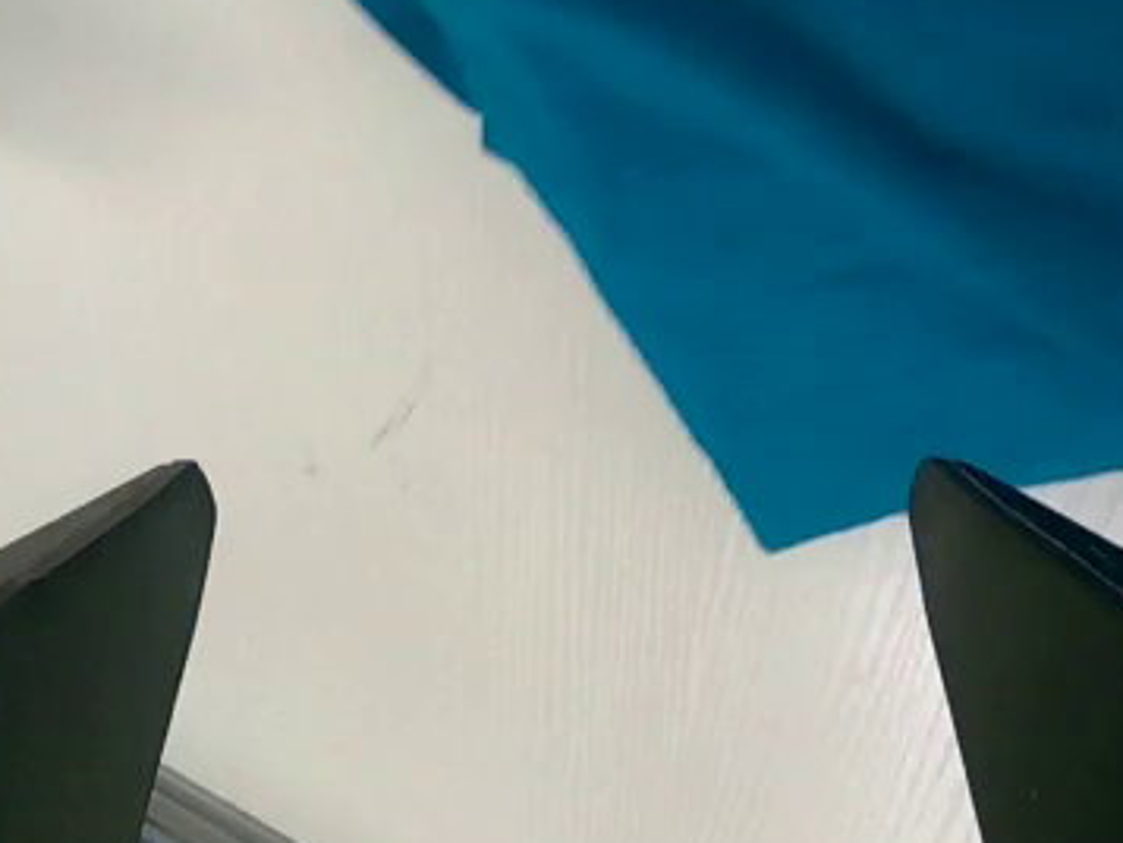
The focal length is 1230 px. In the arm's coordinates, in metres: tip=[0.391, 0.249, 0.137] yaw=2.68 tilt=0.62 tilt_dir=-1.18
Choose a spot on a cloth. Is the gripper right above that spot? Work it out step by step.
Cloth: at (998, 1)
Going straight down, the gripper lands at: (842, 187)
Offset right in the picture ~ 0.023 m
Offset up in the picture ~ 0.038 m
Picture right, in the arm's axes = (cos(yaw), sin(yaw)) = (cos(2.68), sin(2.68)) = (-0.895, 0.445)
Picture up, in the arm's axes = (-sin(yaw), cos(yaw)) = (-0.445, -0.895)
Move = offset right * picture right + offset up * picture up = 0.023 * (-0.895, 0.445) + 0.038 * (-0.445, -0.895) = (-0.037, -0.024) m
Target = tip + move = (0.391, 0.249) + (-0.037, -0.024) = (0.354, 0.225) m
Distance to move = sqrt((-0.037)**2 + (-0.024)**2) = 0.044 m
Lined up (within 0.02 m)? 0.044 >= 0.02, so no
